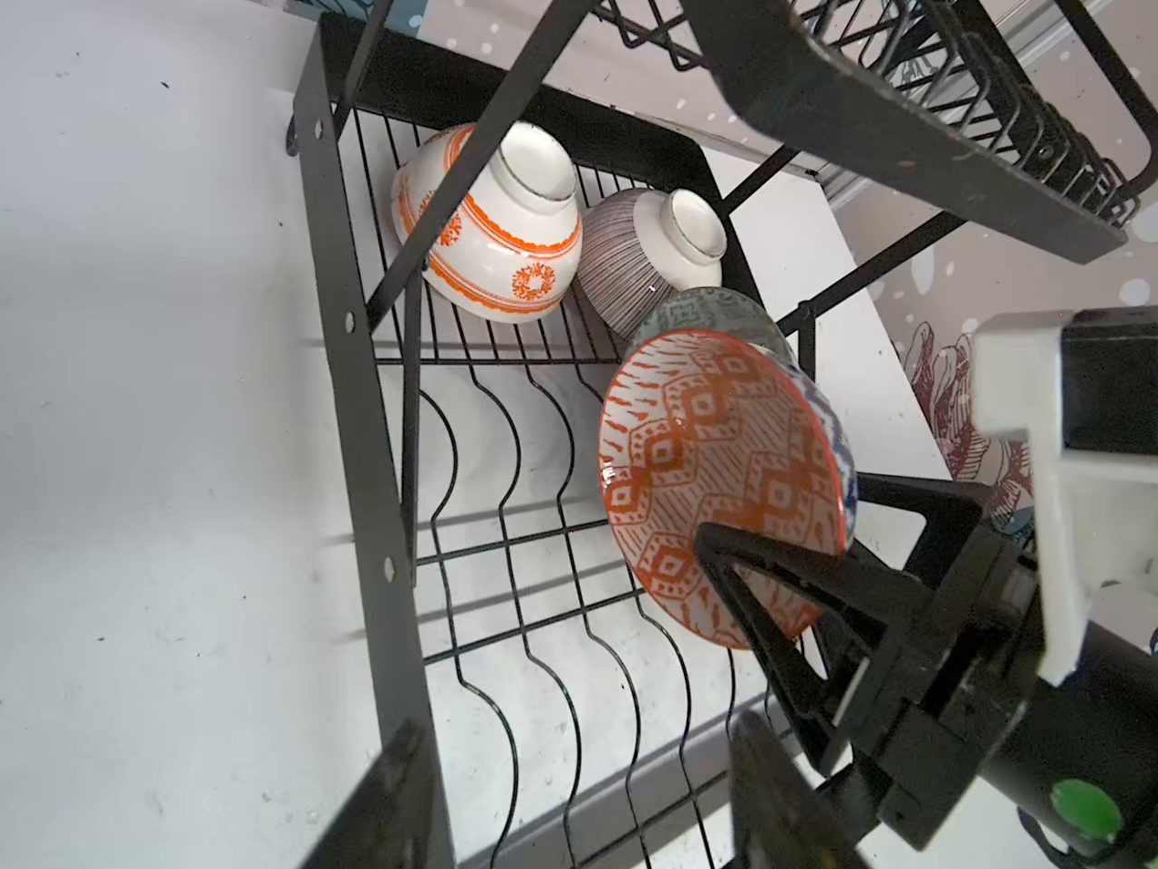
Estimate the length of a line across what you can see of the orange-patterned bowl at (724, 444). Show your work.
Actual span: about 10.8 cm
Edges: (627, 561), (810, 381)
Span in the image = sqrt((810 - 627)^2 + (561 - 381)^2) = 257 px
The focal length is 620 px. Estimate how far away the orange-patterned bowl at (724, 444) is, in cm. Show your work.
Distance from the camera = focal length * actual span / span in the image = 620 * 10.8 / 257 = 26.1 cm
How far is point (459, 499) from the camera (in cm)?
31.0
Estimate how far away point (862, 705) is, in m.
0.18
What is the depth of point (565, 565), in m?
0.33
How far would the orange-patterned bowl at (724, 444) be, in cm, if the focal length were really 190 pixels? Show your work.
Distance from the camera = focal length * actual span / span in the image = 190 * 10.8 / 257 = 8.0 cm
